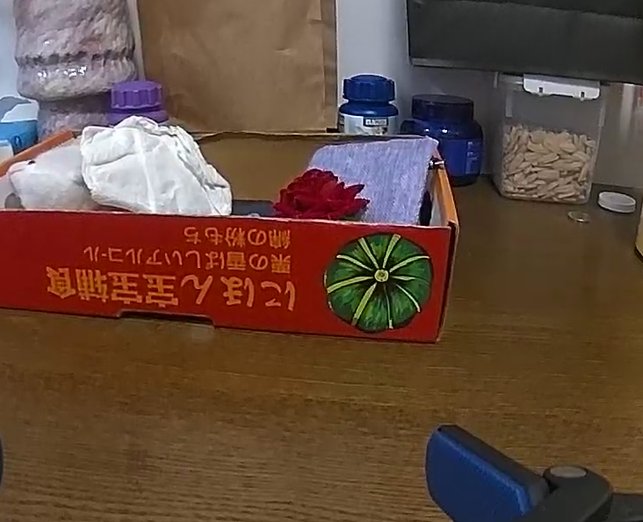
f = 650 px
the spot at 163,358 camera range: 33.9 centimeters
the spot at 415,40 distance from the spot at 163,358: 37.9 centimeters
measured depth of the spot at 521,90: 57.4 centimeters
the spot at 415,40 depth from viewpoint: 56.6 centimeters
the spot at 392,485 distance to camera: 25.8 centimeters
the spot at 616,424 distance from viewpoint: 29.7 centimeters
